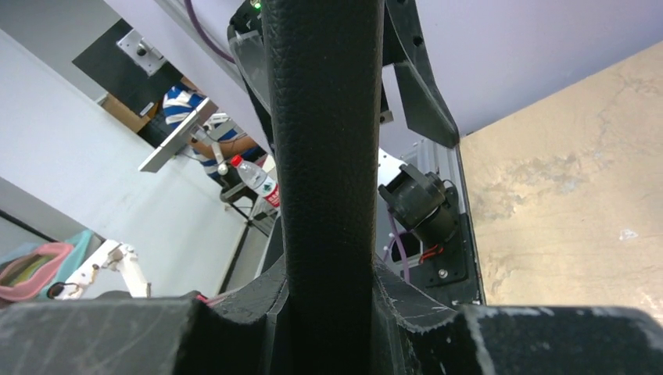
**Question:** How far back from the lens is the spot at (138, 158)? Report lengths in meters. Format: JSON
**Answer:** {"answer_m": 2.776}

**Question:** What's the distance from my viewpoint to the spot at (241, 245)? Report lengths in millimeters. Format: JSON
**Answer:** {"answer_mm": 3202}

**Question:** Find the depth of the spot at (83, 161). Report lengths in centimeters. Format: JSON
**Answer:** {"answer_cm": 245.0}

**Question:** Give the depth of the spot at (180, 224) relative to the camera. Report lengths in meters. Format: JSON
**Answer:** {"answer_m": 2.814}

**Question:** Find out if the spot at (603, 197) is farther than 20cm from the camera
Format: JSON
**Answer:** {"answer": true}

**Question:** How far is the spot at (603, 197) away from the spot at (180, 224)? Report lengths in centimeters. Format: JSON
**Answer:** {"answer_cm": 290.6}

